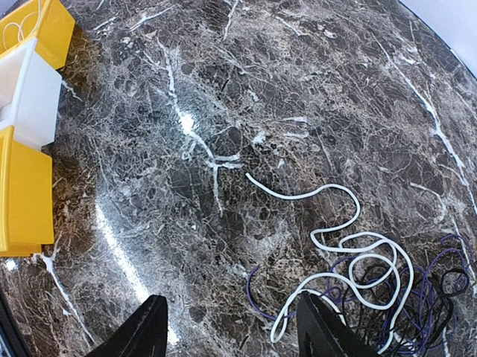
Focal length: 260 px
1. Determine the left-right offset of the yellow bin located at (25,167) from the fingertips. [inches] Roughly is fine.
I'd say 8 in to the left.
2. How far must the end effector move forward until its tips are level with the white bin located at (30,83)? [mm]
173 mm or so.
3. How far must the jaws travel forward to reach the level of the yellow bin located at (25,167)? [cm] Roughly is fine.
12 cm.
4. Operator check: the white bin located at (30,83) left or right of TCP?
Should be left.
